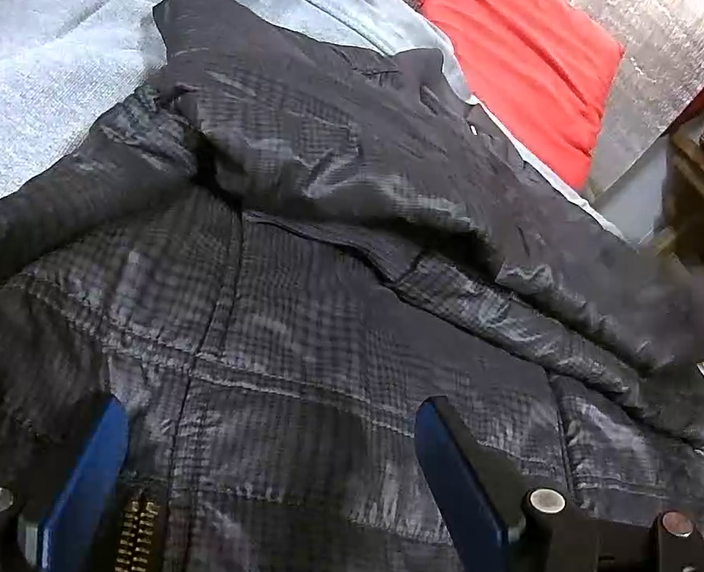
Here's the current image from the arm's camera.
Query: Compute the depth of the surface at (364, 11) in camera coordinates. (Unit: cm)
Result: 39.4
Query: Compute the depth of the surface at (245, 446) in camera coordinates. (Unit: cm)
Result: 11.2
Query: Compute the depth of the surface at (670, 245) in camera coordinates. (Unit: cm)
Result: 98.3
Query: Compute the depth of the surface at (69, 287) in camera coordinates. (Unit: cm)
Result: 10.3
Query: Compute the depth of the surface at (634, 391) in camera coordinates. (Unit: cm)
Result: 24.8
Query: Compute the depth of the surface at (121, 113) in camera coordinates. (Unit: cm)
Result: 13.9
